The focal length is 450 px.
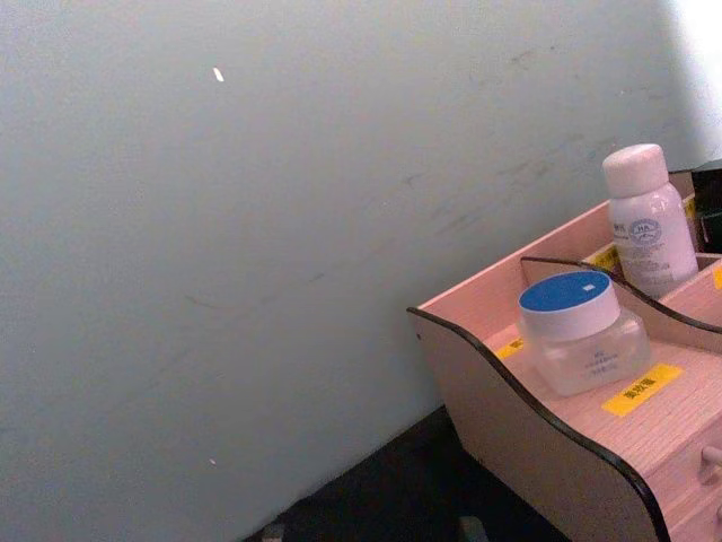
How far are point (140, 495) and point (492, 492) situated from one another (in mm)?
297

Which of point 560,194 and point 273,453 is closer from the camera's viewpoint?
point 273,453

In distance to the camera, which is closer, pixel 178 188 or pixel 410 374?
pixel 178 188

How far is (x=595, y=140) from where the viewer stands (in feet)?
1.493

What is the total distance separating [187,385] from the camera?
1.217 feet

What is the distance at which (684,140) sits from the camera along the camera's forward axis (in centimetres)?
49.6

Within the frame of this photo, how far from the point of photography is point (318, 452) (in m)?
0.426

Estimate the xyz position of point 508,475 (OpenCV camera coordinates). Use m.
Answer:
(0.110, 0.160, 0.334)

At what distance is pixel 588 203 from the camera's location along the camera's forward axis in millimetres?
471

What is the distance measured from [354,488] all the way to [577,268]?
11.00 inches

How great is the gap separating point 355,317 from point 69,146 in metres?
0.259

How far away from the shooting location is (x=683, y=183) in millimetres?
396

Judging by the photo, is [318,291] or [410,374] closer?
[318,291]

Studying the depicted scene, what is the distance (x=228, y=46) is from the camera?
32.8cm

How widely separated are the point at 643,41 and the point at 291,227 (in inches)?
15.96

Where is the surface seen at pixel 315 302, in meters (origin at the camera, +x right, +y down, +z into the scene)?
(-0.042, 0.033, 0.392)

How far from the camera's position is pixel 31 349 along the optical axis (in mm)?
327

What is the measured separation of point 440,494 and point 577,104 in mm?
389

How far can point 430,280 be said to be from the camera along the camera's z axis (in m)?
0.426

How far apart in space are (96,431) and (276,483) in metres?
0.164

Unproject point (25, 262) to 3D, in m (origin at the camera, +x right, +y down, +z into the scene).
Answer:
(-0.241, -0.001, 0.314)

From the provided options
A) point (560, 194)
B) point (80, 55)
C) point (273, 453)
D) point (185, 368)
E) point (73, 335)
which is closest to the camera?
point (80, 55)

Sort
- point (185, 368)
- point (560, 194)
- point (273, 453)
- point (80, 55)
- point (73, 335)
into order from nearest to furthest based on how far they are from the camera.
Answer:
point (80, 55) < point (73, 335) < point (185, 368) < point (273, 453) < point (560, 194)
